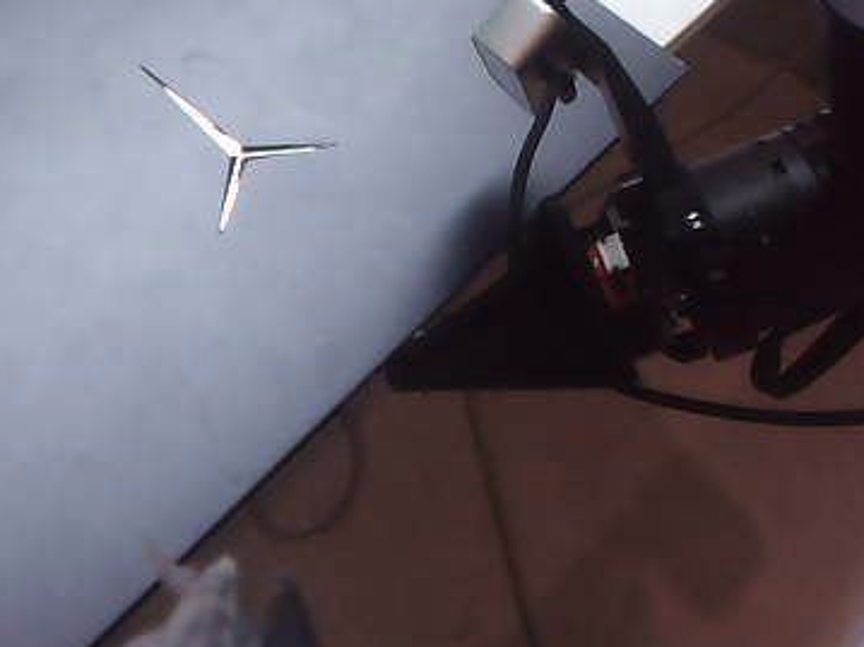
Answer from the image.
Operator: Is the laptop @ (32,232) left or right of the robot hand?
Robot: Left.
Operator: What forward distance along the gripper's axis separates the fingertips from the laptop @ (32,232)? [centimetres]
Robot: 26.8 centimetres.
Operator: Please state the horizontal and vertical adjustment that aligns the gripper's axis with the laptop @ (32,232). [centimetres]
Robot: Left 10.9 centimetres / down 12.8 centimetres.
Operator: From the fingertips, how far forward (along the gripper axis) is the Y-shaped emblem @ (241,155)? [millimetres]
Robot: 313 millimetres.
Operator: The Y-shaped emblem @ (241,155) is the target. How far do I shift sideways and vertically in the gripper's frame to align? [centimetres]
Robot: Left 3.8 centimetres / down 12.0 centimetres.
